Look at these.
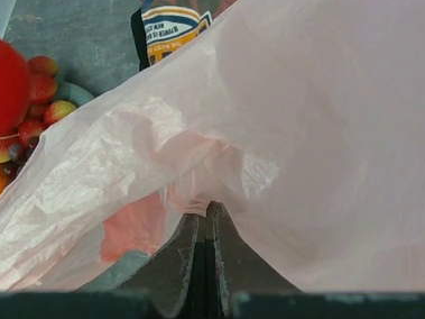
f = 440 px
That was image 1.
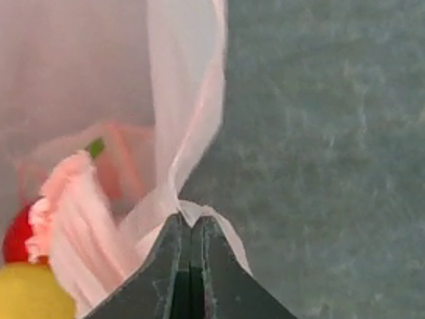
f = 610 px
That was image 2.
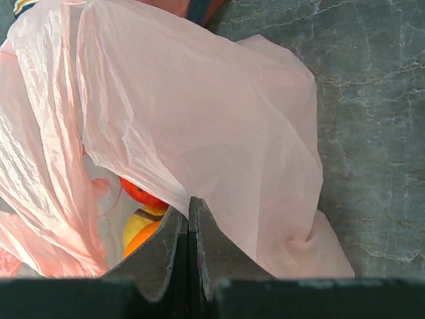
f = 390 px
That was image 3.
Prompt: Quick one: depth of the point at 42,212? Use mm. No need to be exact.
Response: 171

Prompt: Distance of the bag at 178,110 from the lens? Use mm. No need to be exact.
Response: 168

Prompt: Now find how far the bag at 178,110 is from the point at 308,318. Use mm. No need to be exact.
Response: 141

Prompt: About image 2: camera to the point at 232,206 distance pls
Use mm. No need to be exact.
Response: 550

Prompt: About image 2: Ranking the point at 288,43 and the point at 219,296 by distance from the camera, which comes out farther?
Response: point at 288,43

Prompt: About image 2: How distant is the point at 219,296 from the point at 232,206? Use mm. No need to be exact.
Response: 455

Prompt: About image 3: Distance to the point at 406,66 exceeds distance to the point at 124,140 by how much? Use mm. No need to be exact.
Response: 143

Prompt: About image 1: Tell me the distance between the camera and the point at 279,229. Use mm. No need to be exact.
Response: 170

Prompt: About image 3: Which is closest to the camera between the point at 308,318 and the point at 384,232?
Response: point at 308,318

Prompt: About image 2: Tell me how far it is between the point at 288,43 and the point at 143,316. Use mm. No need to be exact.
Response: 534

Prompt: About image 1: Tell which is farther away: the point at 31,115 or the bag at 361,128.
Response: point at 31,115

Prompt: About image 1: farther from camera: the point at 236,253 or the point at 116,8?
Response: point at 116,8

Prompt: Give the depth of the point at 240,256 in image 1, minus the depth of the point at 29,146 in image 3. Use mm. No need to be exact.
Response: -70

